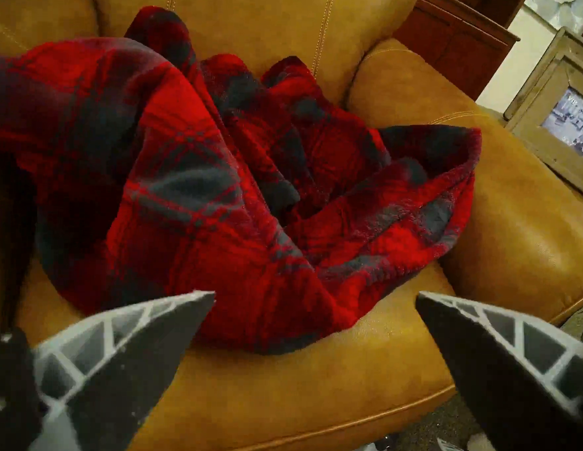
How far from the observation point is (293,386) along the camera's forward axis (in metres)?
0.292

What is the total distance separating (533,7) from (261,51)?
95.49 inches

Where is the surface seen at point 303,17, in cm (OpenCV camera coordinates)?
(2.0, -39.8, 57.3)

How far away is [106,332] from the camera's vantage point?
3.00 inches

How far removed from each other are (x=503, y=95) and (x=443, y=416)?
2.644 metres

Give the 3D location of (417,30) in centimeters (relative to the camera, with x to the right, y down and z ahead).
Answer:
(59.7, -93.3, 138.9)

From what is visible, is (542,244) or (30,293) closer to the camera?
(30,293)

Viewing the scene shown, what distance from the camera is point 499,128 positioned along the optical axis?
0.512 metres

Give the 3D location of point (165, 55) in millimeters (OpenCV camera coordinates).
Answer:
(-148, -195, 352)

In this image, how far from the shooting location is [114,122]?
0.684 ft

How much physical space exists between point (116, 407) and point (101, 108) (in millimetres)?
197

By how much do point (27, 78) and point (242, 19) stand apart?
1.514ft

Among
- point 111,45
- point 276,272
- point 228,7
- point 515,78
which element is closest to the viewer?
point 276,272

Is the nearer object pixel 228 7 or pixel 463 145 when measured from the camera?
pixel 463 145

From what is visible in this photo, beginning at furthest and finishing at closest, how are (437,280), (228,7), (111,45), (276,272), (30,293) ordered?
1. (228,7)
2. (437,280)
3. (30,293)
4. (111,45)
5. (276,272)

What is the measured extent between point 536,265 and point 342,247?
268 mm

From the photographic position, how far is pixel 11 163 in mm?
243

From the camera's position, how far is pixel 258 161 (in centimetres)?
31.8

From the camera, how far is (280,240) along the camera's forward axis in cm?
20.1

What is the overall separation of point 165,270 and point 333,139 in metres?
0.275

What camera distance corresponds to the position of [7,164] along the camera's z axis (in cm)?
23.8

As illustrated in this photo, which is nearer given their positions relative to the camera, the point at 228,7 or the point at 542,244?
the point at 542,244

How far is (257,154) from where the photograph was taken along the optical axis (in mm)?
322
